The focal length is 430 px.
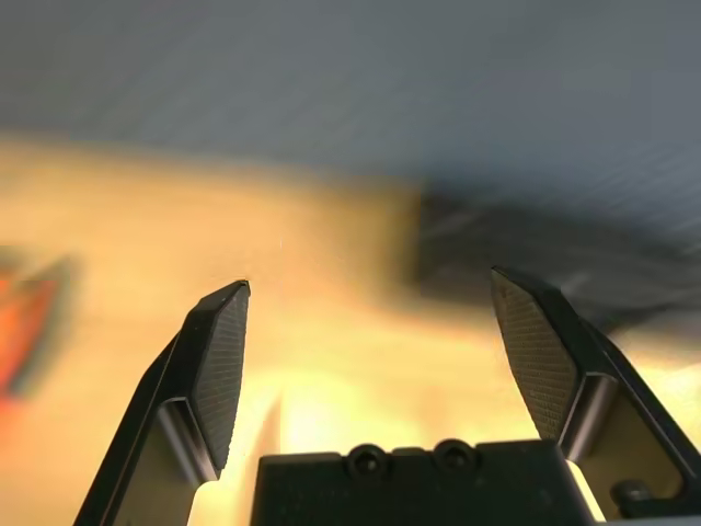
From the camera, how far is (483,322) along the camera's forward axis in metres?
0.269

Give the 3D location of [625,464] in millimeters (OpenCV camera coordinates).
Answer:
(48, 34, 73)

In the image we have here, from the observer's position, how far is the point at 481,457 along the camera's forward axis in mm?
63

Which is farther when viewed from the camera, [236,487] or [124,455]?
[236,487]

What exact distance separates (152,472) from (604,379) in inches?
3.14

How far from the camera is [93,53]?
9.48 inches

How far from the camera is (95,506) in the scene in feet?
0.207

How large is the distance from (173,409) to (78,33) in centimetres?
24.7

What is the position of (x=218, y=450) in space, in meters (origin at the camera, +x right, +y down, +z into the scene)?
(-0.027, 0.040, 0.091)

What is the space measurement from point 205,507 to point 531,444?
8.05 inches

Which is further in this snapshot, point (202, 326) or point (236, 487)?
point (236, 487)

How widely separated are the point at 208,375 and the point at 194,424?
11 millimetres

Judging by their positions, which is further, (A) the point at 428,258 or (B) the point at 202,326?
(A) the point at 428,258

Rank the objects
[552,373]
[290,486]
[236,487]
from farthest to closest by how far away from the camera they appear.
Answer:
[236,487] > [552,373] > [290,486]

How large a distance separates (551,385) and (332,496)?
0.179 ft

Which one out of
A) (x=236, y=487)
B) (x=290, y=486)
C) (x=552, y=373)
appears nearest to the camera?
(x=290, y=486)

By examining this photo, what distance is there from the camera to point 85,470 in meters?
0.210

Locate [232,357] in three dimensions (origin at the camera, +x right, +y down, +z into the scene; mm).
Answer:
(-29, 24, 110)

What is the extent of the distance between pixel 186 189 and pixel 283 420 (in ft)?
0.493

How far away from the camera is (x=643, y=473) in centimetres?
6.9

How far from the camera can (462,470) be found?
0.061 metres

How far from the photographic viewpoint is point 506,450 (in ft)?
0.210

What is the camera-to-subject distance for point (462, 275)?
0.266 meters
